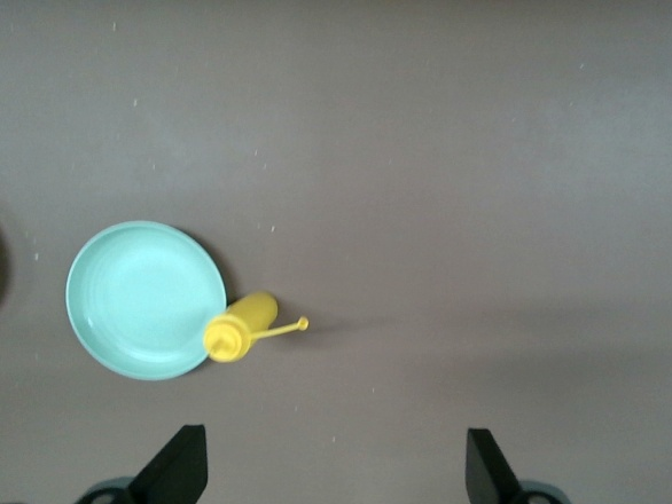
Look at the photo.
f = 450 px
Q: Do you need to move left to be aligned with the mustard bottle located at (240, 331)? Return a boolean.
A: True
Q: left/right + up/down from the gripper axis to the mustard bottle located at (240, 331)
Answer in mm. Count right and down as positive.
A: (-112, 24)
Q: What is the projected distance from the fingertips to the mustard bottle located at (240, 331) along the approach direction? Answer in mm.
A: 265
